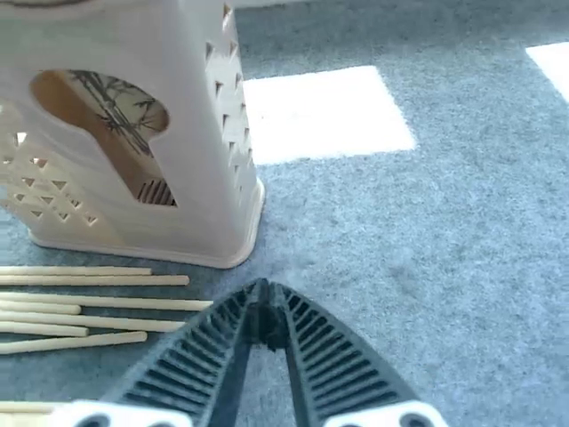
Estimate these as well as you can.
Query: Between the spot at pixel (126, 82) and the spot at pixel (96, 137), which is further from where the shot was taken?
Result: the spot at pixel (96, 137)
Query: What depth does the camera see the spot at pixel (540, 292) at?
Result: about 227 mm
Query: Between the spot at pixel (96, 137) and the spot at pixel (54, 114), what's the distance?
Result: about 16 mm
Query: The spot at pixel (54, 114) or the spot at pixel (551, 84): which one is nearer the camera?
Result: the spot at pixel (54, 114)
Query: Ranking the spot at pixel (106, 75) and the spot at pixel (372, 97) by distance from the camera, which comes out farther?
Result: the spot at pixel (372, 97)
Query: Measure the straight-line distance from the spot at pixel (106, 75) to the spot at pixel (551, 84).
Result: about 343 mm
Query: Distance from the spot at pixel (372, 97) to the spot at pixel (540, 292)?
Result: about 184 mm
